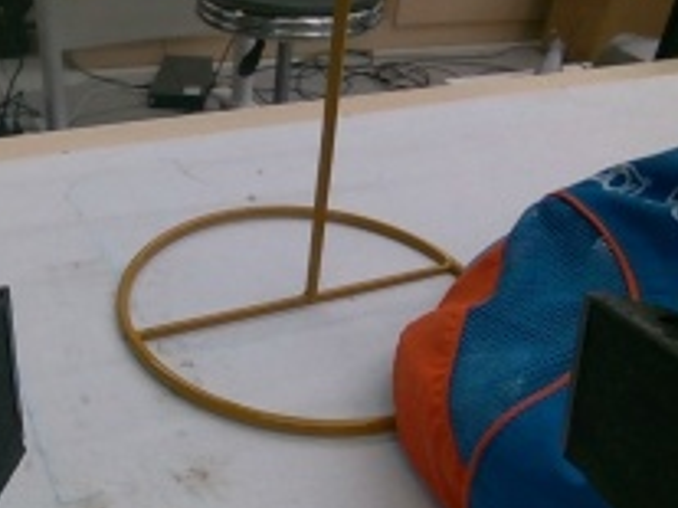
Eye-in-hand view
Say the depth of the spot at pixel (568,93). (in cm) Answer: 60.0 cm
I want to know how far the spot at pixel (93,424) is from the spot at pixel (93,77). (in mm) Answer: 2403 mm
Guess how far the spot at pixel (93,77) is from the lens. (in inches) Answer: 94.8 in
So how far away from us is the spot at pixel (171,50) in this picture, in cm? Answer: 254.2 cm
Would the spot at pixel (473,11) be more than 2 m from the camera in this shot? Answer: Yep
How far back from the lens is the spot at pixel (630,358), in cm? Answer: 9.3 cm
